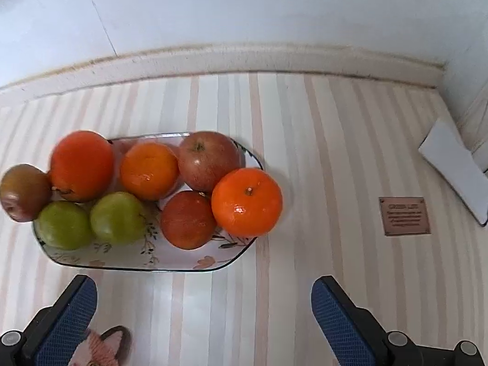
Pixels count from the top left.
Hooking the brownish pear-like fruit at (x=24, y=192) and towing it leftward across the picture would take it which way, away from the centre or toward the centre? Answer in JSON.
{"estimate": "away from the centre"}
Scanning sideways across the image, starting from which edge, left or right, would the big orange at (x=82, y=165) turn up sooner? Answer in JSON.
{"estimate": "left"}
